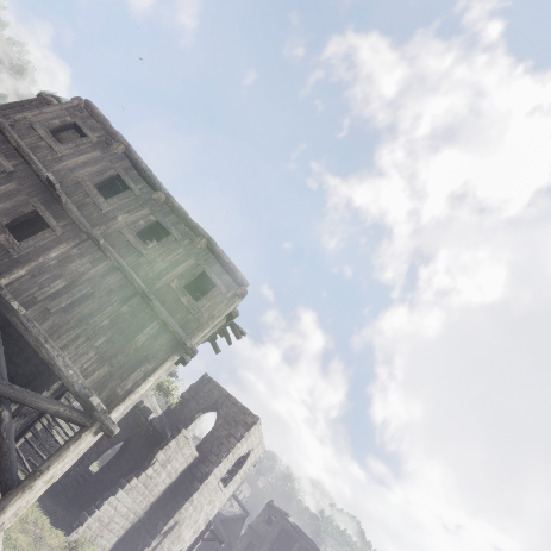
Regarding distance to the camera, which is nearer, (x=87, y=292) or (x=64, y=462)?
(x=64, y=462)

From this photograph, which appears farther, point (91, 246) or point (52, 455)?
point (91, 246)

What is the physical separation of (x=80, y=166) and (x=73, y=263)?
3.51m

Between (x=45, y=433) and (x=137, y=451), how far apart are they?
8687mm

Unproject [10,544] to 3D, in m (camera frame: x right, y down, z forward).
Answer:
(-9.35, 9.41, 14.61)

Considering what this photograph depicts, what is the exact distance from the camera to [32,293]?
35.4ft

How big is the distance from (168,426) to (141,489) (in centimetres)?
536

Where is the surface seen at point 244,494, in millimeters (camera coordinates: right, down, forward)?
(-4666, 33060, 60903)

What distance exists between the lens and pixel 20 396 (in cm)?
994

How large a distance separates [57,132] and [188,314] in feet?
25.3

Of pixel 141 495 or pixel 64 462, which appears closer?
pixel 64 462

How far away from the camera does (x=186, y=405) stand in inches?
1169

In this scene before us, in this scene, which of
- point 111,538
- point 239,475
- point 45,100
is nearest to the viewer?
point 45,100

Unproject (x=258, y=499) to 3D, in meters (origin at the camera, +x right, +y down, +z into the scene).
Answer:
(-3.20, 43.37, 78.13)

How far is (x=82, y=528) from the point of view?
66.8 feet

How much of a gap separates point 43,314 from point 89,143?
604 cm

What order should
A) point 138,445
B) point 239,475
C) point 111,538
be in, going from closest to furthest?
1. point 111,538
2. point 138,445
3. point 239,475

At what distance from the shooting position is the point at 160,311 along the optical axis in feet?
39.1

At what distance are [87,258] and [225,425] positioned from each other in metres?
20.3

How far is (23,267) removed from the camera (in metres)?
10.9

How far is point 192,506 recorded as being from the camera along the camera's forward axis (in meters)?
26.2

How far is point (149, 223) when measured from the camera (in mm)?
12847

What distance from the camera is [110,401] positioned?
10761 millimetres
